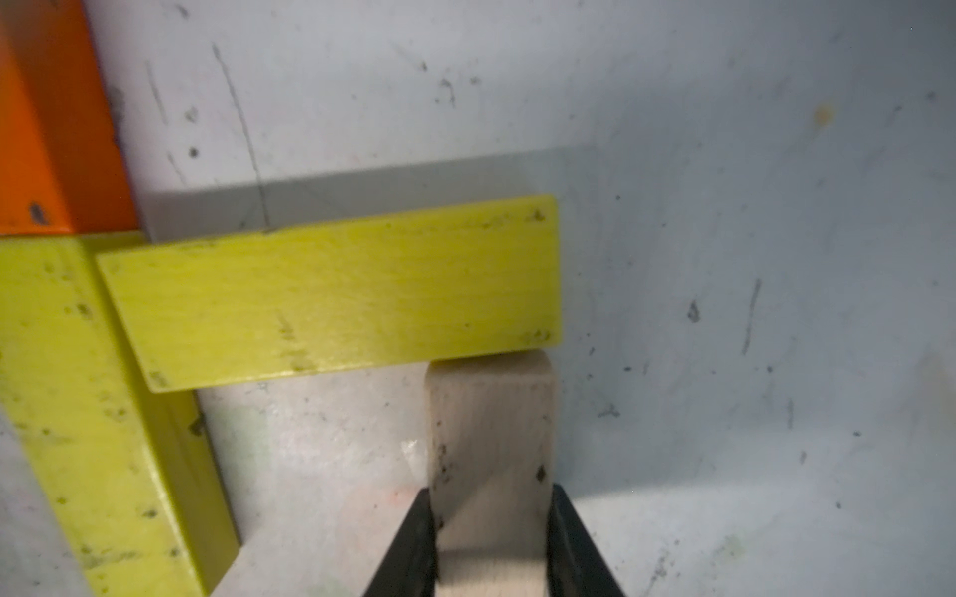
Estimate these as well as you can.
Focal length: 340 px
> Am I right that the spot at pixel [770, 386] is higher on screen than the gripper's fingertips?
Yes.
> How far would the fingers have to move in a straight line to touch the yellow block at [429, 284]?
The fingertips are 6.2cm from the yellow block at [429, 284].
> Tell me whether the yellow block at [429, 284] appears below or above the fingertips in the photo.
The yellow block at [429, 284] appears above the fingertips in the photo.
